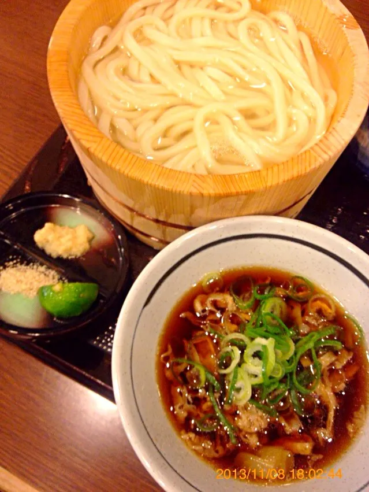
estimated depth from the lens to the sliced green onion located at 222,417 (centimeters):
33.8
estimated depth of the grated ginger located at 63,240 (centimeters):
37.8
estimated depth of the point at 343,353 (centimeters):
35.9
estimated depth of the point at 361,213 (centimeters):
41.4
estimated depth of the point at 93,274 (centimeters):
37.9
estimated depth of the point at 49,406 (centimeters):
36.5
